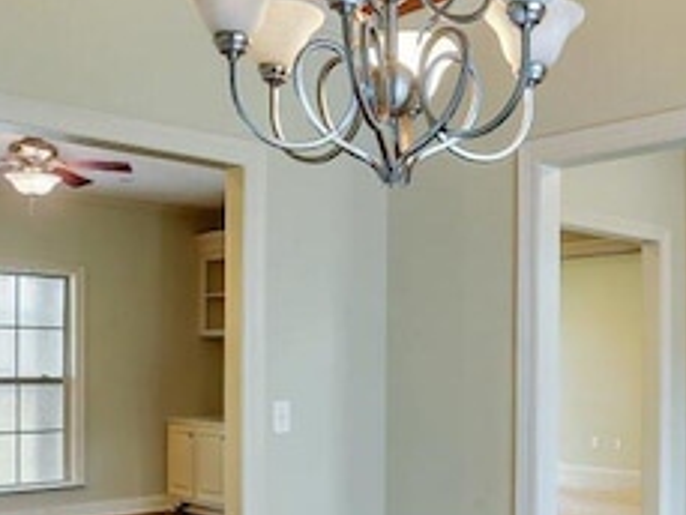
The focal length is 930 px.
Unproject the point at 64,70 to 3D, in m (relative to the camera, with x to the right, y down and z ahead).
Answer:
(-0.85, -0.56, 3.05)

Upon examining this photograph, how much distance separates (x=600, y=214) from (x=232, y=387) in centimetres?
244

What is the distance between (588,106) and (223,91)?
1.26 meters

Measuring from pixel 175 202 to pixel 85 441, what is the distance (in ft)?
7.06

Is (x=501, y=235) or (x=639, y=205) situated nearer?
(x=501, y=235)

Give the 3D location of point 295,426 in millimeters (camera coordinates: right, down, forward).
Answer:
(-174, 642, 3457)

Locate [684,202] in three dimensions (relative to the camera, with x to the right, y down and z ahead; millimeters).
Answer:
(1999, -310, 5402)

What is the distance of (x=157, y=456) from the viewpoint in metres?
8.19

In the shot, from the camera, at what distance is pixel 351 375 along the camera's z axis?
3644 mm

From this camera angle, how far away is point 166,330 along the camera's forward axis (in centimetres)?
838

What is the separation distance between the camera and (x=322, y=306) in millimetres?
3589

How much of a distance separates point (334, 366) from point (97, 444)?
4.87 metres

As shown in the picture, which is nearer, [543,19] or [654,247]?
[543,19]

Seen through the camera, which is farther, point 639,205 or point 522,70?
point 639,205

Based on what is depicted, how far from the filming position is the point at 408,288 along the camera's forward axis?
3.71 meters

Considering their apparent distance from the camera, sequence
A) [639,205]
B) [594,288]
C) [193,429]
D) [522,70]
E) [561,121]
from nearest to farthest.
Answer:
[522,70] < [561,121] < [639,205] < [193,429] < [594,288]

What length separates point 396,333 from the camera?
12.2ft

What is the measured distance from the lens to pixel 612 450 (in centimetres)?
965

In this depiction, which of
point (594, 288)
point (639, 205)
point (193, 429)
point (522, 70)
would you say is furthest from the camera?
point (594, 288)

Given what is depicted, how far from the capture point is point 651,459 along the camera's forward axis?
5160 millimetres

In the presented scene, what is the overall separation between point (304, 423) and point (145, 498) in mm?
5088

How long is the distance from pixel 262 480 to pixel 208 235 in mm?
5333

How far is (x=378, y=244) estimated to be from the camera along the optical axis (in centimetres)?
378
